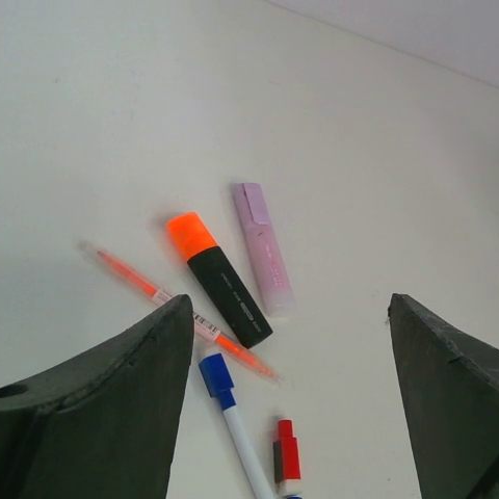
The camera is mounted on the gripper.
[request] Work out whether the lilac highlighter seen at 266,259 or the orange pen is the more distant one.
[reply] lilac highlighter
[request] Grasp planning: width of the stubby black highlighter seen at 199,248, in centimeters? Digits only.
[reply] 2.4
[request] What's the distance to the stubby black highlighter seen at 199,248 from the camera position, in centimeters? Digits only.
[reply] 31.3
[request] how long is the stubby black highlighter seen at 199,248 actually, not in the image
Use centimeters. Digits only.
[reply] 10.7
